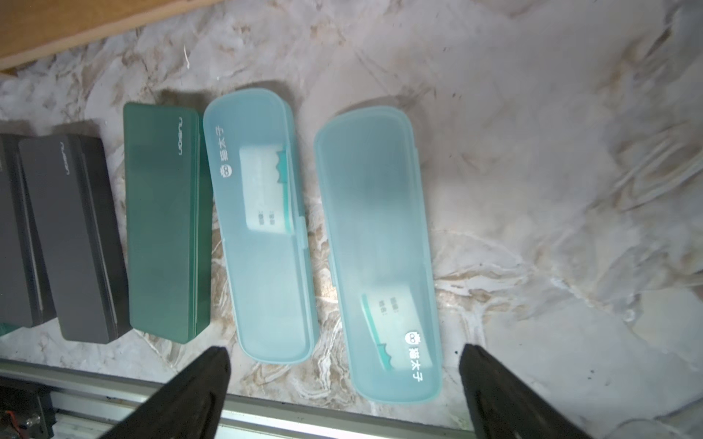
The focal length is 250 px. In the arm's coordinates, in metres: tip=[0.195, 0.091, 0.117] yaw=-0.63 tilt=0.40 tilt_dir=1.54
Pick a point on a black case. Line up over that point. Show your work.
Black case: at (64, 165)
Where the gripper would land: (378, 269)
Error right in the picture ≈ -0.286 m
Error up in the picture ≈ 0.077 m
Picture right, in the arm's axes = (cos(yaw), sin(yaw)) = (cos(-0.63), sin(-0.63)) = (0.808, -0.589)
Picture up, in the arm's axes = (-sin(yaw), cos(yaw)) = (0.589, 0.808)
Move = error right × picture right + error up × picture up = -0.286 × (0.808, -0.589) + 0.077 × (0.589, 0.808) = (-0.186, 0.231) m
Target = tip + move = (0.195, 0.091) + (-0.186, 0.231) = (0.009, 0.322) m
Distance to move = √((-0.186)² + 0.231²) = 0.297 m
Lined up to begin with (within 0.02 m)? 0.297 ≥ 0.02, so no
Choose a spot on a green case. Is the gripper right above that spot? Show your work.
Green case: at (167, 171)
Where the gripper would land: (378, 269)
Error right in the picture ≈ -0.174 m
Error up in the picture ≈ 0.071 m
Picture right, in the arm's axes = (cos(yaw), sin(yaw)) = (cos(-0.63), sin(-0.63)) = (0.808, -0.589)
Picture up, in the arm's axes = (-sin(yaw), cos(yaw)) = (0.589, 0.808)
Move = error right × picture right + error up × picture up = -0.174 × (0.808, -0.589) + 0.071 × (0.589, 0.808) = (-0.099, 0.160) m
Target = tip + move = (0.195, 0.091) + (-0.099, 0.160) = (0.096, 0.251) m
Distance to move = √((-0.099)² + 0.160²) = 0.188 m
Lined up (within 0.02 m)? 0.188 ≥ 0.02, so no
